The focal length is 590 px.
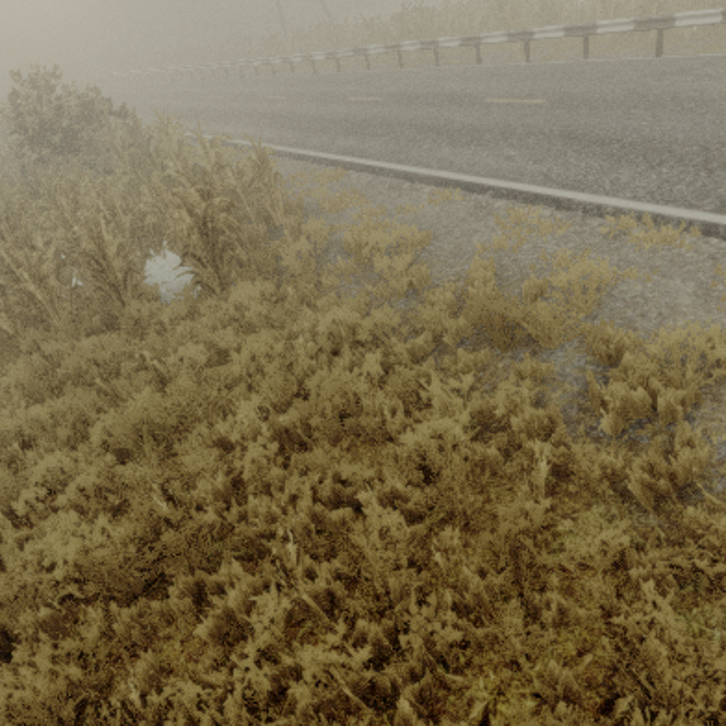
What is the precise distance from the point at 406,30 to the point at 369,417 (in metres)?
21.5

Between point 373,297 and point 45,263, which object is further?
point 45,263

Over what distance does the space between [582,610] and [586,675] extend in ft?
1.19

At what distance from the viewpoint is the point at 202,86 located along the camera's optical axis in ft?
103

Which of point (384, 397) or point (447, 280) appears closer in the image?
point (384, 397)

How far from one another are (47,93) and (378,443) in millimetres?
16445

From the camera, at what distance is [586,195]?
336 inches

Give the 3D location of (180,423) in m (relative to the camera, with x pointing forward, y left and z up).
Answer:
(6.54, 2.05, -0.67)

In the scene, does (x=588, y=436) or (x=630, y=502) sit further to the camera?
(x=588, y=436)

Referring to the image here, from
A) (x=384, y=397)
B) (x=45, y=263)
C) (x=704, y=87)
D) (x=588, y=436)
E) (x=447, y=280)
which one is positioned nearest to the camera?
(x=588, y=436)

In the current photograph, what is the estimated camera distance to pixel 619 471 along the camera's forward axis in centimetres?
460

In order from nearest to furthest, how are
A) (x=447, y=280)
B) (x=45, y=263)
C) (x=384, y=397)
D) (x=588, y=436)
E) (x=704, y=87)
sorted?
1. (x=588, y=436)
2. (x=384, y=397)
3. (x=447, y=280)
4. (x=45, y=263)
5. (x=704, y=87)

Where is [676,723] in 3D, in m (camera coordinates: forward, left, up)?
(3.12, -1.57, -1.81)

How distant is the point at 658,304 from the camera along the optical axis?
6303mm

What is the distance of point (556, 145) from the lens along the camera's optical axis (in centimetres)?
1033

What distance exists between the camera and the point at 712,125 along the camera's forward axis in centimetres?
932

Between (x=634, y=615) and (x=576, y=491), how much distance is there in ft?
4.41

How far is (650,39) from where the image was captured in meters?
16.0

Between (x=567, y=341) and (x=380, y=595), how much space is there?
323 centimetres

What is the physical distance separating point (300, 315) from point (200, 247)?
6.17 ft

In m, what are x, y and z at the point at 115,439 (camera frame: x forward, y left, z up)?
(6.36, 2.71, -0.83)

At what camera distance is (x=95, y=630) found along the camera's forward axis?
13.8 ft

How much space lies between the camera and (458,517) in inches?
175
